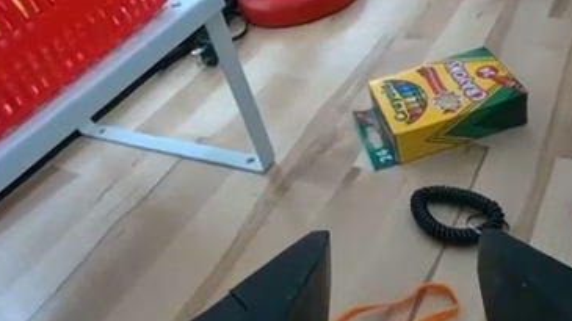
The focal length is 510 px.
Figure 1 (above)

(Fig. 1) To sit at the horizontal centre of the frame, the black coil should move left.
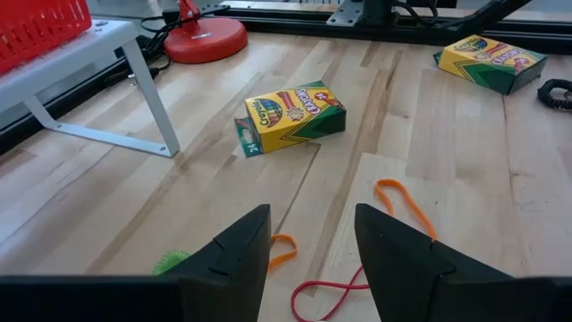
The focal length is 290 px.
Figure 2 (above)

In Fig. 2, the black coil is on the right.
